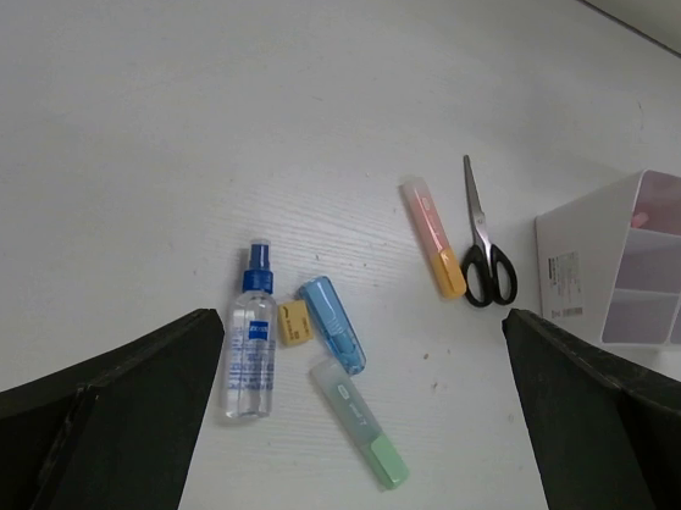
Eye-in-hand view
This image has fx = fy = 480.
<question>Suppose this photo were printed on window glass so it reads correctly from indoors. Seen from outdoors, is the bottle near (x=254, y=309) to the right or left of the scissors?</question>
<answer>right</answer>
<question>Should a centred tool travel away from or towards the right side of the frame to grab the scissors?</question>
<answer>towards</answer>
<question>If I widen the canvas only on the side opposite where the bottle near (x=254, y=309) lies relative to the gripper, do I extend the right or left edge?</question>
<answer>right</answer>
